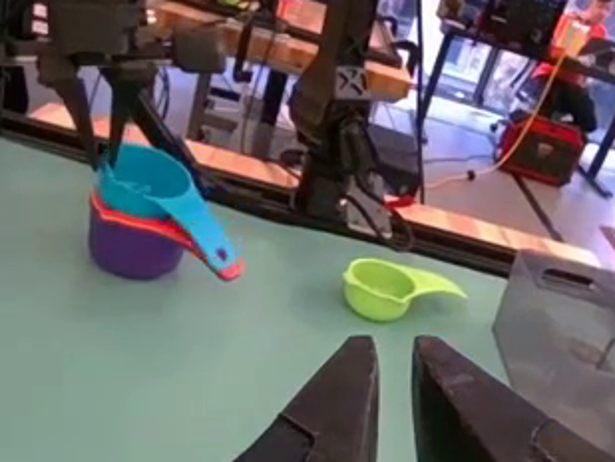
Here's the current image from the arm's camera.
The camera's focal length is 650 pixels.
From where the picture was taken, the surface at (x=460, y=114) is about 161.5 inches away.
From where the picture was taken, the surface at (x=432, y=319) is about 23.7 inches away.
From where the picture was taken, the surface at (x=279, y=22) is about 65.7 inches away.
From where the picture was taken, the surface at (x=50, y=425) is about 15.1 inches away.
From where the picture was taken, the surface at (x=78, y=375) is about 16.8 inches away.
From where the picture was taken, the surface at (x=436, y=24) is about 150.9 inches away.
